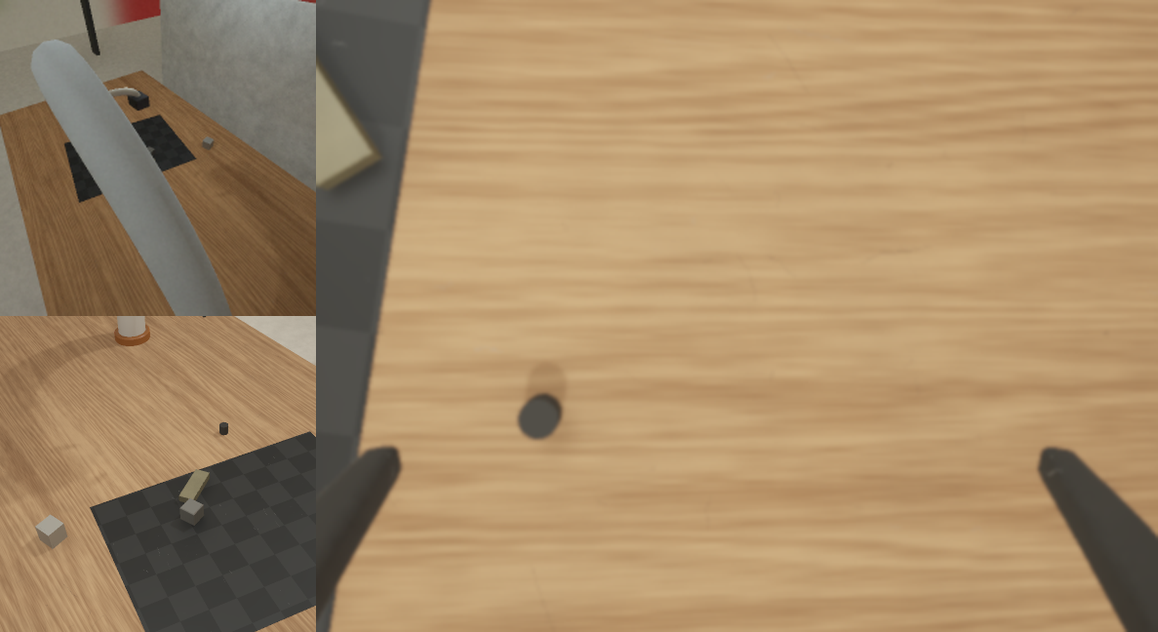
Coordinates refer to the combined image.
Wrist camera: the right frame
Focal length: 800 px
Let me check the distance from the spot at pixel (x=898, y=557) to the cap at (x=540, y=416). 17.8 cm
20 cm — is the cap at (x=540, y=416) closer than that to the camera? No
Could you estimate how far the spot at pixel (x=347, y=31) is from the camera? 33.9 cm
